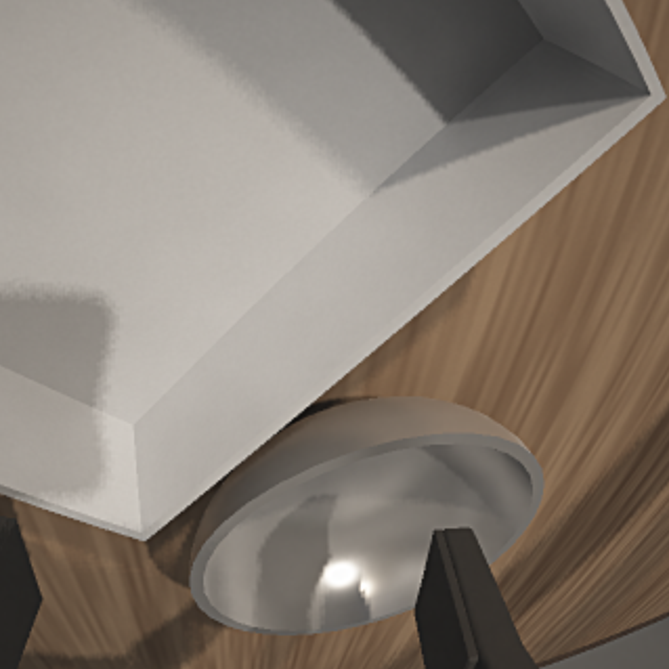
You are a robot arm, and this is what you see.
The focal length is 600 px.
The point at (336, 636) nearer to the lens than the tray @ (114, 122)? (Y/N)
N
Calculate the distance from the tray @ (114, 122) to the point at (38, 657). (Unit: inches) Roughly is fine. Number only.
8
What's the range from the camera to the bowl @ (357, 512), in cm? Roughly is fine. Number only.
16
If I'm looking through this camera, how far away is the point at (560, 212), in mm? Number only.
118
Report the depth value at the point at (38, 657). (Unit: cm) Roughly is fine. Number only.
19
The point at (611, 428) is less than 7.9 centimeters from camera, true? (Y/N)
N
